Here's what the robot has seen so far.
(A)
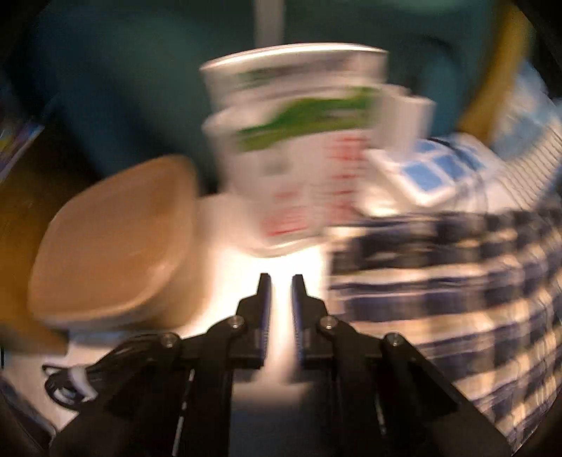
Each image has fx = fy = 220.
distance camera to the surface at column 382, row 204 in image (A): 14.3 centimetres
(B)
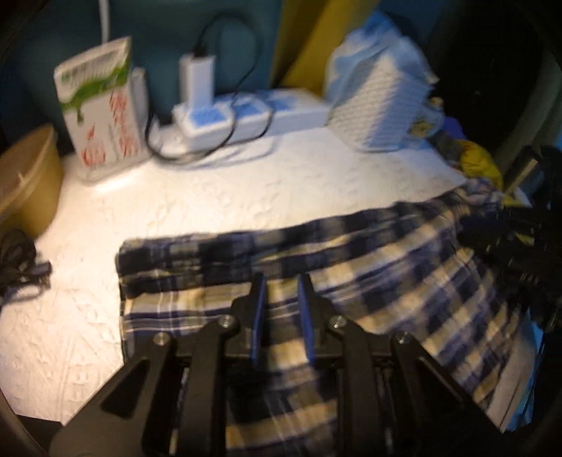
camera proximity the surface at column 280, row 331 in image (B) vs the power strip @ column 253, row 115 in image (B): the surface at column 280, row 331 in image (B)
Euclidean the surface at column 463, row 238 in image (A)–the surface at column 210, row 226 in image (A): 18.0 centimetres
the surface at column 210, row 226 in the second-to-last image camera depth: 15.3 centimetres
